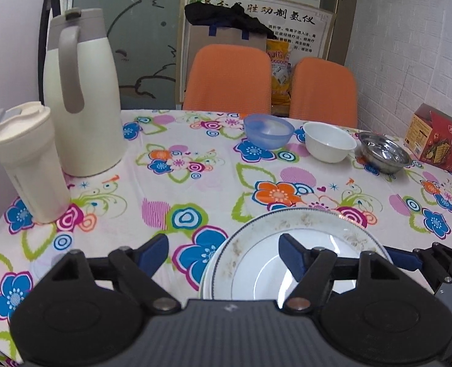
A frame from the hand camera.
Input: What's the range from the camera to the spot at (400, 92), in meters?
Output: 0.769 meters
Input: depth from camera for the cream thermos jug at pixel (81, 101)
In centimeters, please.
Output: 22.7 centimeters
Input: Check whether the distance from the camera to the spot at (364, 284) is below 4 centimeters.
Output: Nope
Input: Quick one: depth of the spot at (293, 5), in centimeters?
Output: 102.2 centimeters
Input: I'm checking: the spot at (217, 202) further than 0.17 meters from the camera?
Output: Yep
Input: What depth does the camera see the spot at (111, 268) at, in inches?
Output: 3.2 inches
